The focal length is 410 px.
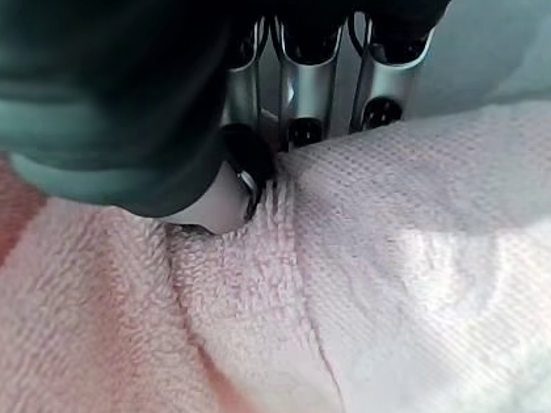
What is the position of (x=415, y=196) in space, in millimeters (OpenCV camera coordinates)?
(33, -2, 99)

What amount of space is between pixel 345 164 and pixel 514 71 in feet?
0.318

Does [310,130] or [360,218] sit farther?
[310,130]

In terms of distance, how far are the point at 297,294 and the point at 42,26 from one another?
0.221ft

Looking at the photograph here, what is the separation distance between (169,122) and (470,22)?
0.130 meters

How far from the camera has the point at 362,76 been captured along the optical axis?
4.70 inches

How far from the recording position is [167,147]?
0.269 ft

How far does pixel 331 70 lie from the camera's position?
11.2 centimetres

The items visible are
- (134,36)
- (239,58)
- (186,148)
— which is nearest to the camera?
(134,36)

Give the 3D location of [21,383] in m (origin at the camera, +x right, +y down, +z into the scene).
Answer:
(-0.065, 0.045, 0.103)

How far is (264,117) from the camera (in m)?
0.126

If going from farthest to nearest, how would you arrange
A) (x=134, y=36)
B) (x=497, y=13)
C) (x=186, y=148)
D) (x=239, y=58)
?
(x=497, y=13), (x=239, y=58), (x=186, y=148), (x=134, y=36)

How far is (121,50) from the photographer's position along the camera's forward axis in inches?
2.46

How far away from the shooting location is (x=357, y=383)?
0.339 feet

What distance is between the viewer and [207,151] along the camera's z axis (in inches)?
3.74

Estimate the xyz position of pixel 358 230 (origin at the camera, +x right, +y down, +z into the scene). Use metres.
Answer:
(0.019, 0.006, 0.096)

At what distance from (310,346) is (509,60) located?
0.425 feet

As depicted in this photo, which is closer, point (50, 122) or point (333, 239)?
point (50, 122)

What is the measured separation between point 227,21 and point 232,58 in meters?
0.026

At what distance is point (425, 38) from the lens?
114 mm

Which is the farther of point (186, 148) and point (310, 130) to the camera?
point (310, 130)

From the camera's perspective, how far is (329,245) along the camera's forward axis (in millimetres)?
96

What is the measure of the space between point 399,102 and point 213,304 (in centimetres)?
7.6
